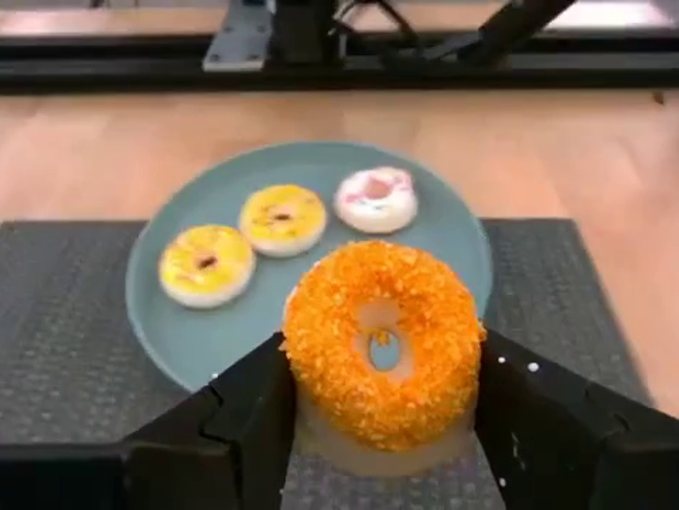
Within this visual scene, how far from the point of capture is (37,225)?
279 millimetres

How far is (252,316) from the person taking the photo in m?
0.23

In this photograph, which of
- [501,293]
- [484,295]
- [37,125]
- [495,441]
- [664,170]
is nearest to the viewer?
[495,441]

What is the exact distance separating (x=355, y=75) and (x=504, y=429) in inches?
13.10

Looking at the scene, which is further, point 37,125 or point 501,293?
point 37,125

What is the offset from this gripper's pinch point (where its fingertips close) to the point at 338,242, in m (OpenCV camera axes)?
(-0.009, -0.027, 0.146)

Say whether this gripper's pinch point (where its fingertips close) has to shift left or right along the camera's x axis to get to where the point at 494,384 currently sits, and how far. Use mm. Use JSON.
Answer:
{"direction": "right", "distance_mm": 20}

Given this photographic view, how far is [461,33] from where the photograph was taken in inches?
15.27

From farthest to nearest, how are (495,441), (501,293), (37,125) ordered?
(37,125), (501,293), (495,441)

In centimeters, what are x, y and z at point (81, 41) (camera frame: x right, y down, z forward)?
(-23.0, -18.9, 40.3)

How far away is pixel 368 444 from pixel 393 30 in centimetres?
39.3

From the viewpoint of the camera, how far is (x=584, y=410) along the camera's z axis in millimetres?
65

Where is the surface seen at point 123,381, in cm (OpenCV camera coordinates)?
(-10.0, 5.9, 21.0)

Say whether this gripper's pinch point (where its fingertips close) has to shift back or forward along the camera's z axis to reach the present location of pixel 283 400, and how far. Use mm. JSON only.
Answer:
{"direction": "back", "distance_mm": 26}

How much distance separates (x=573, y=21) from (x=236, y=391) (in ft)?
1.52

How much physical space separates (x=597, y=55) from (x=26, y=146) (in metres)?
0.46

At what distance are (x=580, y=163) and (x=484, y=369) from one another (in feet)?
0.89

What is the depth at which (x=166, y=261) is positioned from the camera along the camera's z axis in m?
0.23

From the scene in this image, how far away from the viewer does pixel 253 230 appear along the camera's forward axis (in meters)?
0.25

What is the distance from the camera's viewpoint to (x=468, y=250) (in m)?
0.24

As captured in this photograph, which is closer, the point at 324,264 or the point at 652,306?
the point at 324,264

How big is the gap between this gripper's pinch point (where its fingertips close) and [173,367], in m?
0.12

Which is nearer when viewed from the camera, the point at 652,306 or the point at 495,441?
the point at 495,441

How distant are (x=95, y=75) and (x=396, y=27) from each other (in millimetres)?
260

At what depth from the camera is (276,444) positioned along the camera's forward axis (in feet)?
0.26

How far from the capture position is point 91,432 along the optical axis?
19.5 centimetres

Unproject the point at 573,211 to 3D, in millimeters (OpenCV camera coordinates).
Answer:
(143, -26, 280)
